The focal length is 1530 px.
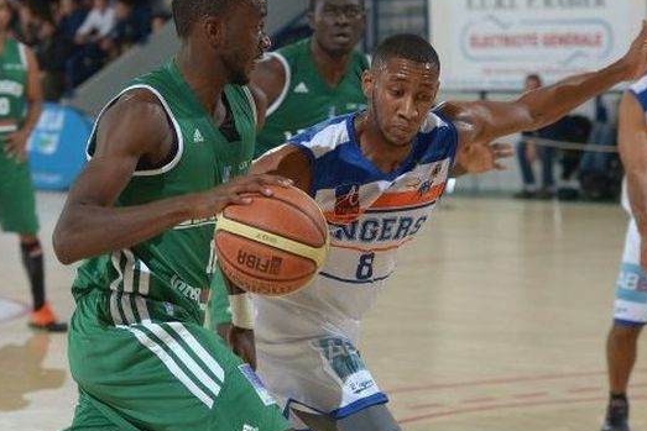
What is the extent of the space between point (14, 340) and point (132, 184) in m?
5.69

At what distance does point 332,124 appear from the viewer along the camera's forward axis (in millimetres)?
5183

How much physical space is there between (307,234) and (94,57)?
1814 centimetres

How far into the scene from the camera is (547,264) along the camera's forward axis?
13.2 m

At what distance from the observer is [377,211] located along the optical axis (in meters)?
5.16

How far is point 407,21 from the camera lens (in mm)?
20377

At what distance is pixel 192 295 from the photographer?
4.53 metres

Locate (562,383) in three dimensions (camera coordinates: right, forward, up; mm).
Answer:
(1316, 8409, -928)

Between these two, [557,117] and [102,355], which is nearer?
[102,355]

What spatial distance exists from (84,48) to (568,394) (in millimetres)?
14872

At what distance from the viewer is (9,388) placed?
27.0ft

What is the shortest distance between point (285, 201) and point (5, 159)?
252 inches

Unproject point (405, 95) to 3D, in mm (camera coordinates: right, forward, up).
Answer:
(262, 4896, 385)

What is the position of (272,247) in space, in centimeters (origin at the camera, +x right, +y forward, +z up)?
(-14, 424, -9)

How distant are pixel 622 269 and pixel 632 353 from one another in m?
0.42

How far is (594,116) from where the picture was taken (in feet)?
61.8

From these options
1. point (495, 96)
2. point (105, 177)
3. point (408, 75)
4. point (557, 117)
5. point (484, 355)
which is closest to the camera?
point (105, 177)

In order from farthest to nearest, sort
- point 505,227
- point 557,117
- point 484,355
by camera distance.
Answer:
point 505,227 → point 484,355 → point 557,117

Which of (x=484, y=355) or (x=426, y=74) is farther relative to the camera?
(x=484, y=355)

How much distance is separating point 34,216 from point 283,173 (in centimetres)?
552

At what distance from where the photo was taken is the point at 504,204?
61.1 ft

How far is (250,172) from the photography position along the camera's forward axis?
478cm

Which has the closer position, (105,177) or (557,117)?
(105,177)
